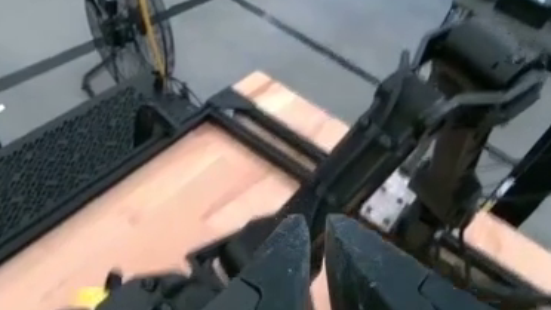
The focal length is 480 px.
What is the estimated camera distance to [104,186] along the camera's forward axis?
0.630 m

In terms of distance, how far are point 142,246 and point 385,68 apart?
7.892ft

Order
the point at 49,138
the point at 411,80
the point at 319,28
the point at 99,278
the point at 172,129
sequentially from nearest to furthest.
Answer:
the point at 411,80 < the point at 99,278 < the point at 172,129 < the point at 49,138 < the point at 319,28

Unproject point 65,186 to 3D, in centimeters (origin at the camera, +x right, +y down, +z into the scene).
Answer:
(-42.3, 6.3, 95.7)

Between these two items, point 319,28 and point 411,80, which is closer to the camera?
point 411,80

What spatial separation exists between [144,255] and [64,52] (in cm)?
184.0

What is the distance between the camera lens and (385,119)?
365 millimetres

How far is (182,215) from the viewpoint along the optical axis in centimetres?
64.3

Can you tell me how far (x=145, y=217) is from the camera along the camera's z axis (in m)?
0.625

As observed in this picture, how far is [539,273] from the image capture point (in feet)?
2.444

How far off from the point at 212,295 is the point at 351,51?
2632 mm

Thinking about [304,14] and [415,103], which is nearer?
[415,103]

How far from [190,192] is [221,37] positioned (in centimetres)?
203.3

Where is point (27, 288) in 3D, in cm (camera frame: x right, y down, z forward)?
(-27.2, 14.6, 51.9)

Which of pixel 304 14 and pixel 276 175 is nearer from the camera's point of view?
pixel 276 175

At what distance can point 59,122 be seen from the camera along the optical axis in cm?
106.5

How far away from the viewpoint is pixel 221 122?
77.5 centimetres

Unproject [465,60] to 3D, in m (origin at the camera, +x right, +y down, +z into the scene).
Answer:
(0.154, -0.077, 0.389)

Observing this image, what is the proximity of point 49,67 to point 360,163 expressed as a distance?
2009 millimetres

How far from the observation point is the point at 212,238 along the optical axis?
0.632 meters

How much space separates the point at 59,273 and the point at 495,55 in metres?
0.498

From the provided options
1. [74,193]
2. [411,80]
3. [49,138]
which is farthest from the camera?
[49,138]

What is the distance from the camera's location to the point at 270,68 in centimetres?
249.4
